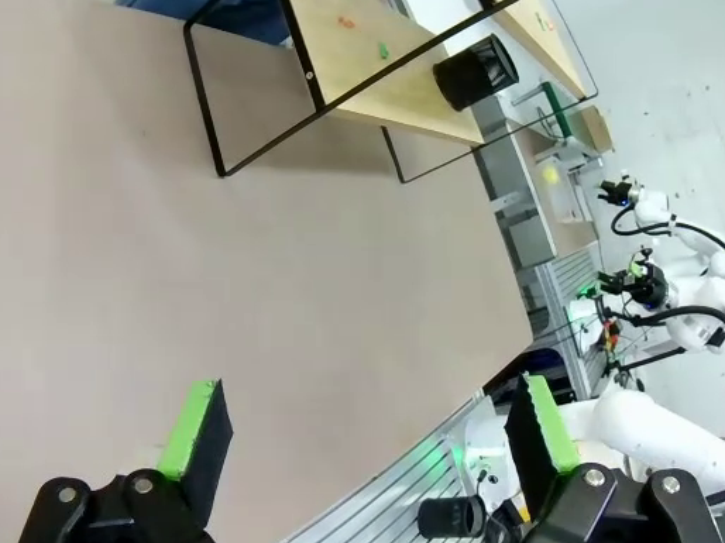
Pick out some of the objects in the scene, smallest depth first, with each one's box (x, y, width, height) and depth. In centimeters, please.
black cylindrical cup: [433, 34, 86, 77], 67.6 cm
black cylindrical cup: [416, 496, 71, 43], 81.7 cm

